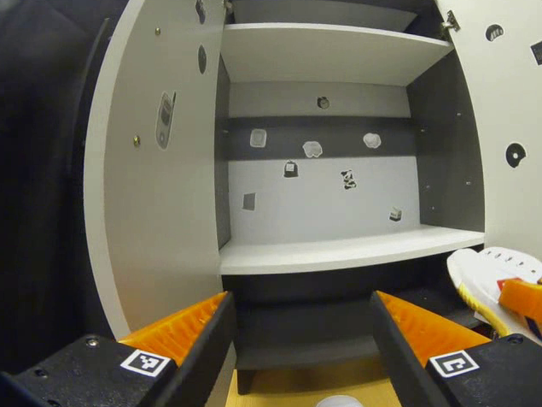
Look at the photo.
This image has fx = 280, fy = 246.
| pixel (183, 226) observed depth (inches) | 9.5 |
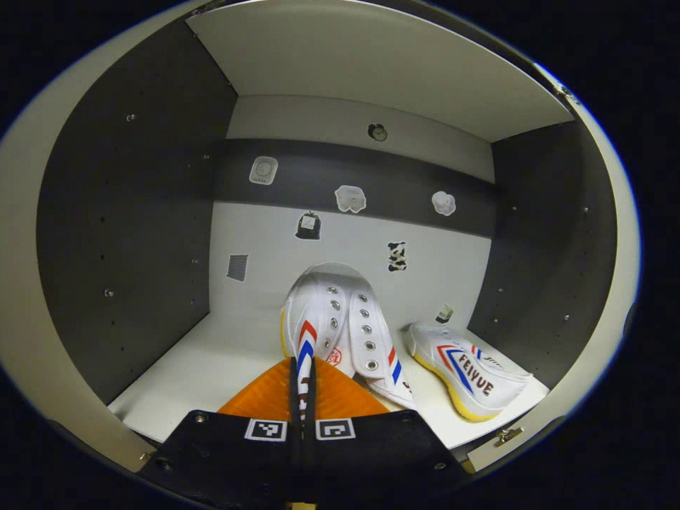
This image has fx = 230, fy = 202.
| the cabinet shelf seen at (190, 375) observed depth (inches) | 6.6 |
